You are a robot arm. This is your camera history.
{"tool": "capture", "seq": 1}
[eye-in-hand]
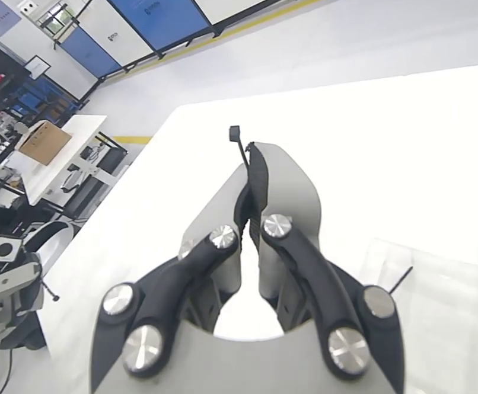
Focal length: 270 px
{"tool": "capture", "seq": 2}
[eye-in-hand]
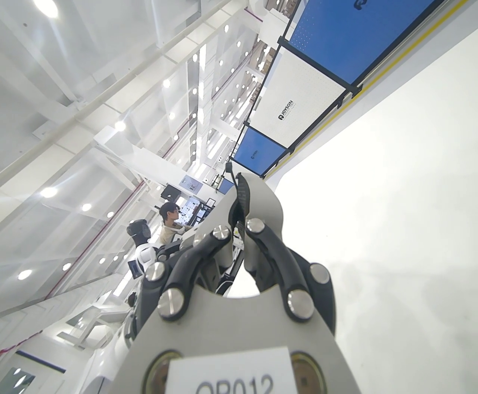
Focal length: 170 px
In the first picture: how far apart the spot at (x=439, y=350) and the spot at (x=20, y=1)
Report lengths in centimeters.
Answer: 605
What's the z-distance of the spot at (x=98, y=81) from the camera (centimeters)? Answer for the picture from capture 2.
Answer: 295
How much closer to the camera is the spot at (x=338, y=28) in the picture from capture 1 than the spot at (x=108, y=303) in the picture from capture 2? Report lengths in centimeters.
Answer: 278
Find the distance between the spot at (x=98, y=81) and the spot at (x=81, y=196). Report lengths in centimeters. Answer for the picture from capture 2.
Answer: 242
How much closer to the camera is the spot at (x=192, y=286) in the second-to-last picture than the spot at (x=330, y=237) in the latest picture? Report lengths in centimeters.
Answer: 21
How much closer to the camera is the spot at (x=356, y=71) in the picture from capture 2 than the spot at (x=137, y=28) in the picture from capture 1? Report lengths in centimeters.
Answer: 180
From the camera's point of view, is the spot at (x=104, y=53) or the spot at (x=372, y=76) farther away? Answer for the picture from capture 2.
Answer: spot at (x=104, y=53)
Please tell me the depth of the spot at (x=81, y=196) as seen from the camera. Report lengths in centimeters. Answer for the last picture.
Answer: 363
